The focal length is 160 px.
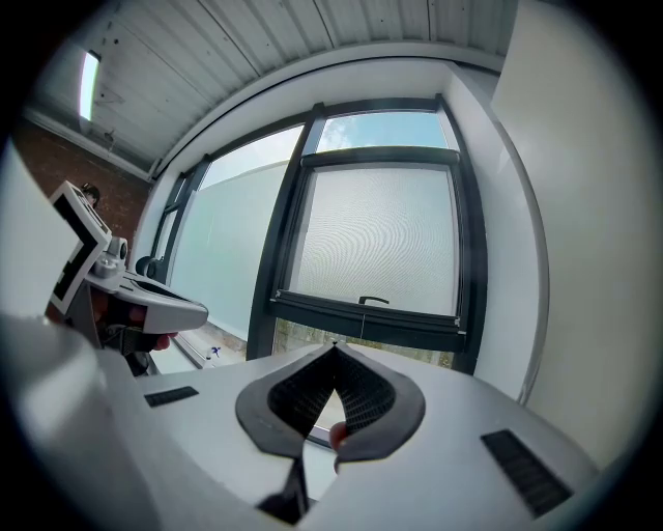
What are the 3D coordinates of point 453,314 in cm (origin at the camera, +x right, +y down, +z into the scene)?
(46.6, 19.0, 51.6)

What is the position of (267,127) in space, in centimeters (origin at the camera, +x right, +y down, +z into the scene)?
(-65.3, -136.2, 115.7)

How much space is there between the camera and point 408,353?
603mm

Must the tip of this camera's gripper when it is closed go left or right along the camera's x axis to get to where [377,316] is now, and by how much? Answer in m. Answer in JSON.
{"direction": "right", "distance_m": 0.169}

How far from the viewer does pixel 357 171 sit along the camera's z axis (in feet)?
2.62

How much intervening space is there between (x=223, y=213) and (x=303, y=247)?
0.89 meters

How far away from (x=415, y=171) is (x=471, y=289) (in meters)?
0.64

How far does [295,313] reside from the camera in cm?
66.6

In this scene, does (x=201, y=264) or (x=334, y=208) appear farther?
(x=201, y=264)

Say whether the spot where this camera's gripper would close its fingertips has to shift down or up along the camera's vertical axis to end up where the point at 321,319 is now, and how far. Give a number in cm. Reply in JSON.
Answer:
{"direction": "down", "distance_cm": 16.8}

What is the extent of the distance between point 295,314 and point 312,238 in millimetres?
386

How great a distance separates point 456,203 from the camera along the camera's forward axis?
56.4 cm

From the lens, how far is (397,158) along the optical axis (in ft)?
2.12

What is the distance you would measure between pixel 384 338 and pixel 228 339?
1.01m

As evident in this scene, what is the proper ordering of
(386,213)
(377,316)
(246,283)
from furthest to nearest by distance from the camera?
1. (246,283)
2. (386,213)
3. (377,316)

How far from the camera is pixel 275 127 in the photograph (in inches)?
44.29

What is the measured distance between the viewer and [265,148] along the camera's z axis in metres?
1.11

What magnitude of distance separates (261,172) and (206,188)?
93.1 cm

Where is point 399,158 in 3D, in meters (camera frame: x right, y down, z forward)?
(0.315, -0.529, 0.643)

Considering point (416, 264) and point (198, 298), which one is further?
point (198, 298)

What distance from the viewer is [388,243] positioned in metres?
0.67

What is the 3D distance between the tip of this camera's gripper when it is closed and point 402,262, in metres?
0.61

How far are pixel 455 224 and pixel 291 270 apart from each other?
80.2 centimetres

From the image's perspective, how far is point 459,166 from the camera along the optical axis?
1.803 ft

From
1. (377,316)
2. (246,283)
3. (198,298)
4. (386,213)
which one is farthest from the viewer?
(198,298)

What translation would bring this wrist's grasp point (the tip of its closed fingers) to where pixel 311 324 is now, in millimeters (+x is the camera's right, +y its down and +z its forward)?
(-92, 191, 531)

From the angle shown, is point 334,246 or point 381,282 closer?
point 381,282
